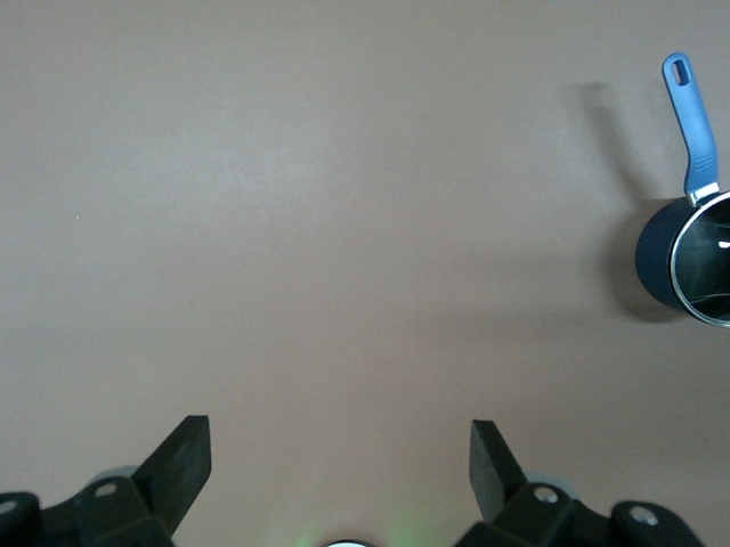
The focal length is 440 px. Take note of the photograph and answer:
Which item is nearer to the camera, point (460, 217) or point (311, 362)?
point (460, 217)

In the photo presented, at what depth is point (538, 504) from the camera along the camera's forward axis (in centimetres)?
10.2

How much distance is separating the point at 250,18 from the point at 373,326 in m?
0.456

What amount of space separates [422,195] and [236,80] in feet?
0.985

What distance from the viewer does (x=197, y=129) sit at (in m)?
0.614

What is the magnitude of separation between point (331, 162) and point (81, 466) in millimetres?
626

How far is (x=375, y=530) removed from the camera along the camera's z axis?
0.703m

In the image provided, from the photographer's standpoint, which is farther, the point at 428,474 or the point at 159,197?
the point at 428,474

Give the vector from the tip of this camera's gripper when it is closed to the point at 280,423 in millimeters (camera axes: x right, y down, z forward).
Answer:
(-126, 162, 516)

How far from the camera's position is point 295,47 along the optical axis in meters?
0.593

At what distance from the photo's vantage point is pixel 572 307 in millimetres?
636

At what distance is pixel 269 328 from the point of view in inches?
25.86

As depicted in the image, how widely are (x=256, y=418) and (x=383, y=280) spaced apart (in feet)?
0.960

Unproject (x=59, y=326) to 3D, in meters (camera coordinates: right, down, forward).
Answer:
(-0.471, 0.073, 0.668)

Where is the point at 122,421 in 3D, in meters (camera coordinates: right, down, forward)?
(-0.387, 0.225, 0.690)

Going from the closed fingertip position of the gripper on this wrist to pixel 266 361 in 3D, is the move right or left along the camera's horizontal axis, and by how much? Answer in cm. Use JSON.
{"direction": "left", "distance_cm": 14.4}

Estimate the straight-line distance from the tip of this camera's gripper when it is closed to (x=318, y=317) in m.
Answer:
0.492

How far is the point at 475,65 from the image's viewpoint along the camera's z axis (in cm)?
58.9

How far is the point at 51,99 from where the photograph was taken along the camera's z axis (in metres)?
0.614

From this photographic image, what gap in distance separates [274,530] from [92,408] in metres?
0.347

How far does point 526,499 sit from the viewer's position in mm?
105

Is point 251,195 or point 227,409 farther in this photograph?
point 227,409

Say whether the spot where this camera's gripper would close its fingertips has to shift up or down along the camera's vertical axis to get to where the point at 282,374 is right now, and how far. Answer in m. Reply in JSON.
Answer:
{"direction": "down", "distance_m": 0.083}

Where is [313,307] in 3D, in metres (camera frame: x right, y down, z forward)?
(-0.081, 0.042, 0.649)

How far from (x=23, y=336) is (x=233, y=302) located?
0.335 metres
